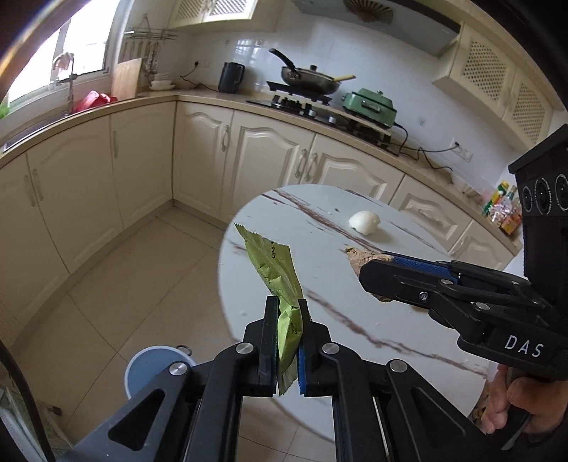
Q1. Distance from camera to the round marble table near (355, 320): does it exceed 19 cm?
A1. yes

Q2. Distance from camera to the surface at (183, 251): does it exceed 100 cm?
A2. yes

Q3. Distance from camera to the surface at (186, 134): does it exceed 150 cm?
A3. no

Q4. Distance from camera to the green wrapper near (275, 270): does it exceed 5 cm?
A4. yes

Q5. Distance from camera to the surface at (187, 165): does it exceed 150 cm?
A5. no

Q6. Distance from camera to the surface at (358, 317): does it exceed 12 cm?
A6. yes

